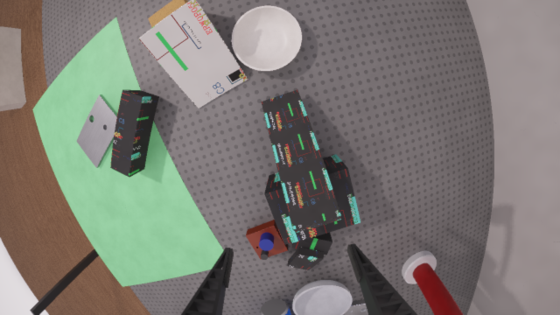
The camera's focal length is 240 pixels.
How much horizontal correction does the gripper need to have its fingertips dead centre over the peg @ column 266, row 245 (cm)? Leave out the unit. 15.8
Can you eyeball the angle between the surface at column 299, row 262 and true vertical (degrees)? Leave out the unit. 57
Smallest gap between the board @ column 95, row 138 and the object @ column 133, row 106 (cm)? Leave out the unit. 2.1
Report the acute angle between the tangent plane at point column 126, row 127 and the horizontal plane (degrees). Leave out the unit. 0
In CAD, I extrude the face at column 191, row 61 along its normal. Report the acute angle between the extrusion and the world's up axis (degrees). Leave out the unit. 38
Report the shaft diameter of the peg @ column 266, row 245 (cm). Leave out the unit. 2.6
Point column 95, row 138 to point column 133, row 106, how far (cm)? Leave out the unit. 17.1
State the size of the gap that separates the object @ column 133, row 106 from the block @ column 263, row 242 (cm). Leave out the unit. 24.1
